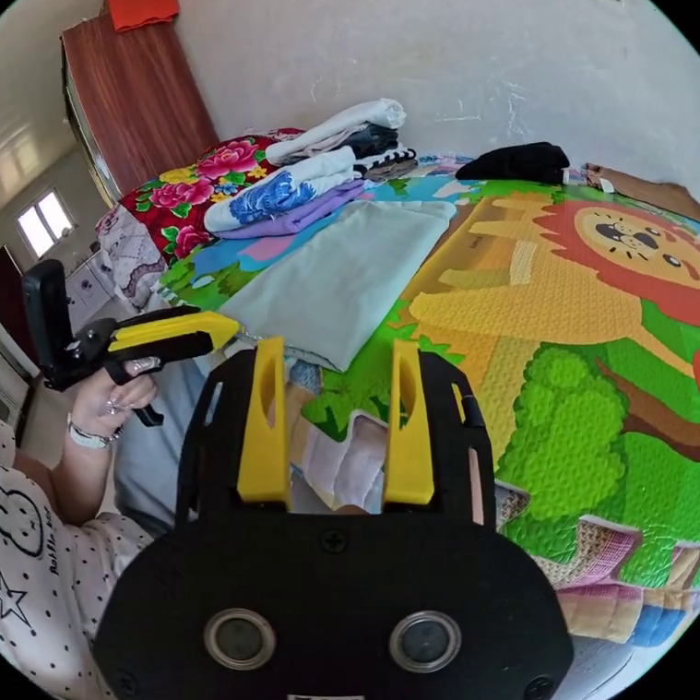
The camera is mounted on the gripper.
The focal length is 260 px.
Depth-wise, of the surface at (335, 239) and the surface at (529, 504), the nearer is the surface at (529, 504).
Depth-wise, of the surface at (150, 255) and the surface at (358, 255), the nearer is the surface at (358, 255).
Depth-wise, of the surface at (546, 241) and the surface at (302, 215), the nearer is the surface at (546, 241).
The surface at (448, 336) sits 9.9 in from the camera.
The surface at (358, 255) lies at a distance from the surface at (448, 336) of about 8.0 in.
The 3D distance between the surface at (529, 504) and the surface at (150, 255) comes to 43.7 in.
